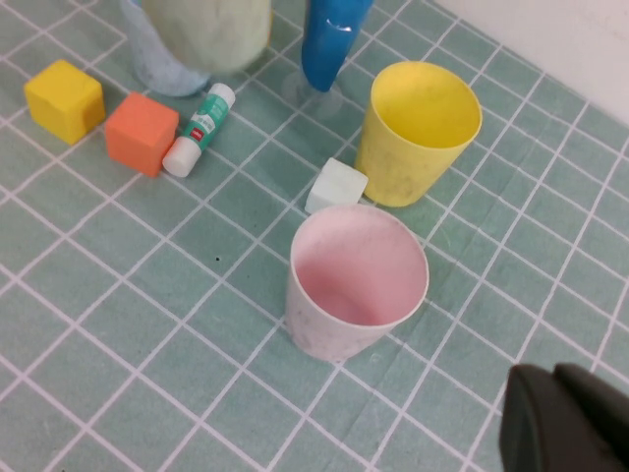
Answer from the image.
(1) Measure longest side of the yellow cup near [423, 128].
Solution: 0.106 metres
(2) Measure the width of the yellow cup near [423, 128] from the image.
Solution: 0.073 metres
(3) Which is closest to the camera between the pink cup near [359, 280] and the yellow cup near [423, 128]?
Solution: The pink cup
